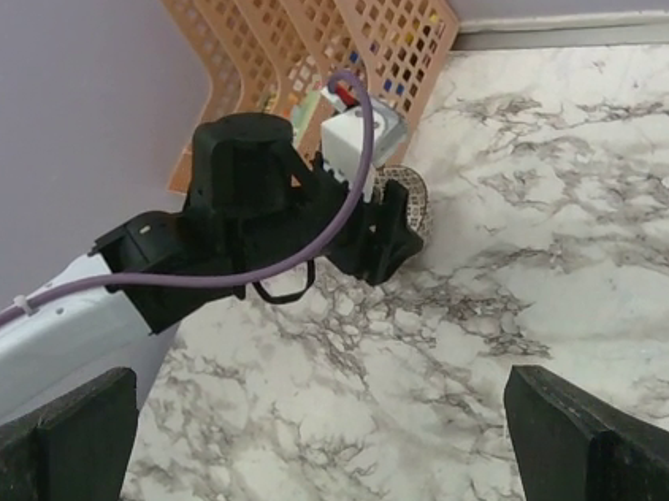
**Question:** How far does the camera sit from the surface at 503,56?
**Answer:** 73.3 centimetres

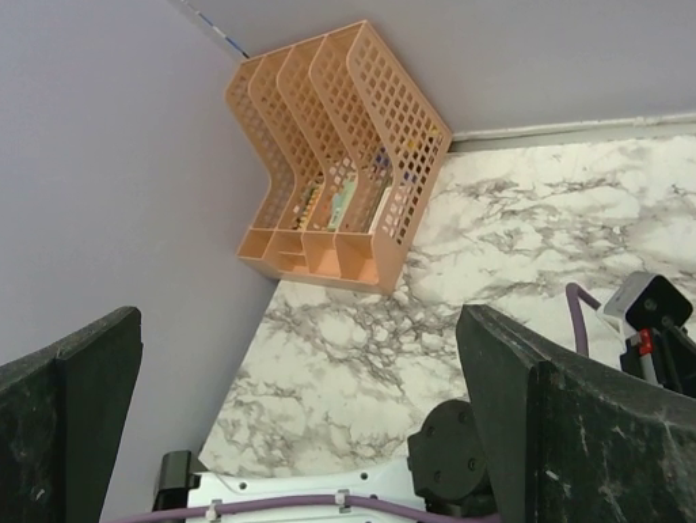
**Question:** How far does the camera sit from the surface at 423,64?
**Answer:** 82.8 centimetres

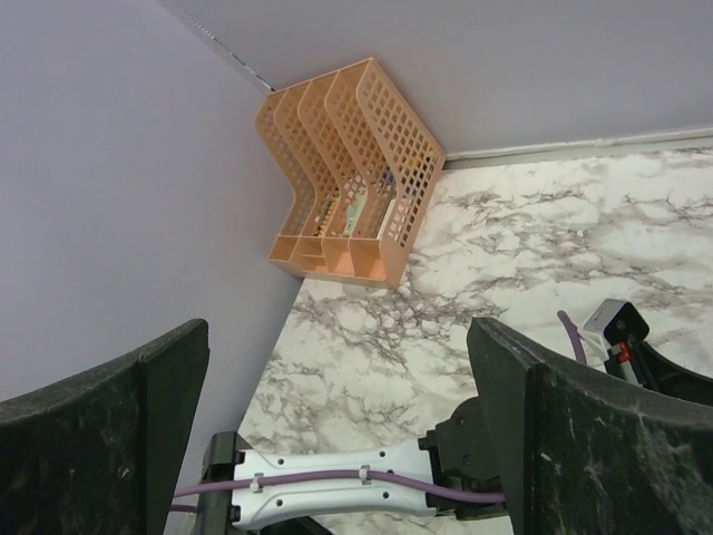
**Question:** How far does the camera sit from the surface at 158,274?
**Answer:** 85.0 centimetres

